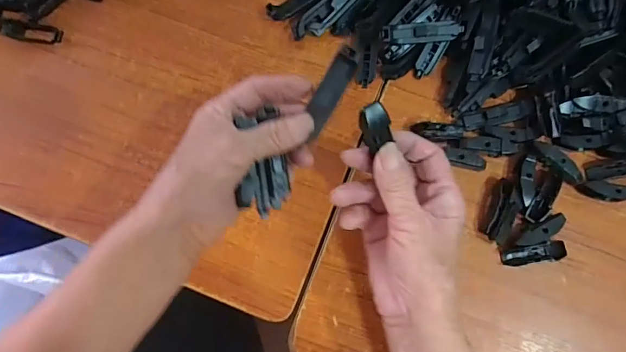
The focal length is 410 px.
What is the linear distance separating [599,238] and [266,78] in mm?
321

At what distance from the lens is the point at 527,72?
361 millimetres

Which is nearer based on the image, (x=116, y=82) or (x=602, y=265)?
(x=602, y=265)

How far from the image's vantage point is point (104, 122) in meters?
0.387

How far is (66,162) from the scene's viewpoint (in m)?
0.379

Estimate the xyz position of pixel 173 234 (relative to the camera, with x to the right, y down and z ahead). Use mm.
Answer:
(-86, 36, 253)

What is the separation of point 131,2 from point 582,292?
0.504 meters

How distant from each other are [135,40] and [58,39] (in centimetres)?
7.3

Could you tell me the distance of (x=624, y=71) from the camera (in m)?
0.371

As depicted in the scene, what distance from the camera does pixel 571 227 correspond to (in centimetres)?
36.8

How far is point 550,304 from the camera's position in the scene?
35.1 cm

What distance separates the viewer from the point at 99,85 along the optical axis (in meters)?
0.397

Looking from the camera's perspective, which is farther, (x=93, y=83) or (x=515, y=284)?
(x=93, y=83)

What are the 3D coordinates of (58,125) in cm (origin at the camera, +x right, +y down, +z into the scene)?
(-24.1, -4.8, 38.7)

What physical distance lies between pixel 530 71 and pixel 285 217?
0.252 meters

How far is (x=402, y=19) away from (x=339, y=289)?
254mm

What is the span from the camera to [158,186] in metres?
0.255

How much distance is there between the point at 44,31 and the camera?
0.407 meters

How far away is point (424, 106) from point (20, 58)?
39.7cm

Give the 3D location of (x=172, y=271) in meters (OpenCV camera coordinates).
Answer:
(-0.092, 0.062, 0.266)

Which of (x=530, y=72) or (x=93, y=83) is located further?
(x=93, y=83)
